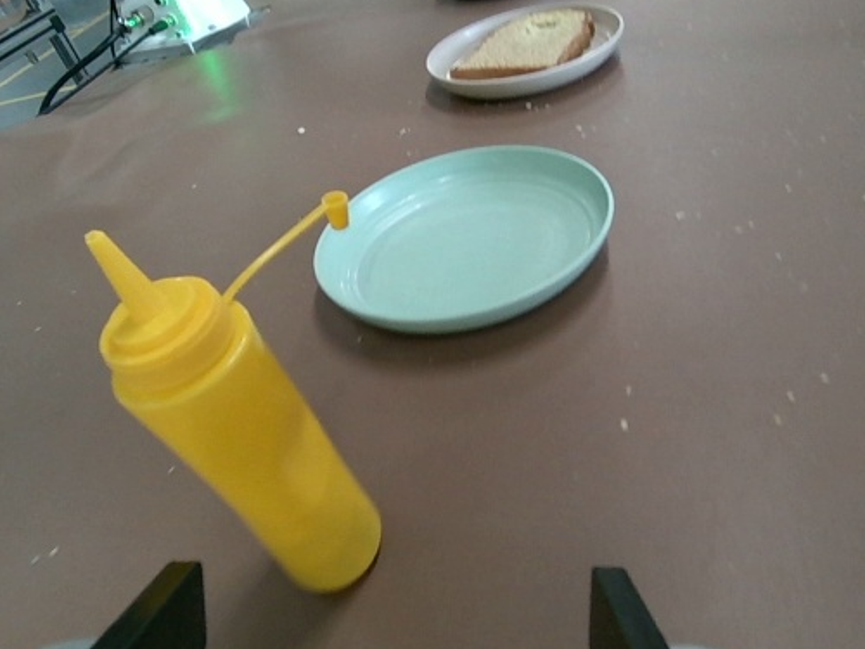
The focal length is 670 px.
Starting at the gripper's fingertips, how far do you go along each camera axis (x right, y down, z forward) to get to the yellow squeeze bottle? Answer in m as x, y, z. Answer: -0.063, -0.048, 0.035
